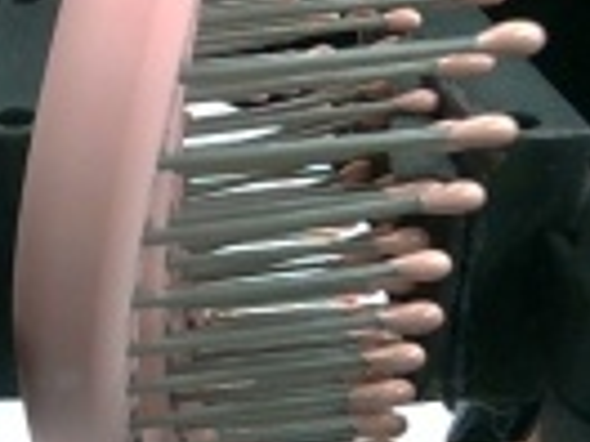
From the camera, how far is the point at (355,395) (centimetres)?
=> 9.3 cm.
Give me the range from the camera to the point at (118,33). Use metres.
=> 0.069 m.
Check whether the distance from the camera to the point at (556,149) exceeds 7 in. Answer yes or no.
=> No.
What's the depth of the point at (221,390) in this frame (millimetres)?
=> 89 mm.
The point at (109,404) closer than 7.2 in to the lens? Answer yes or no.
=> Yes.
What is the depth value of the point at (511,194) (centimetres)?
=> 9.0 cm.
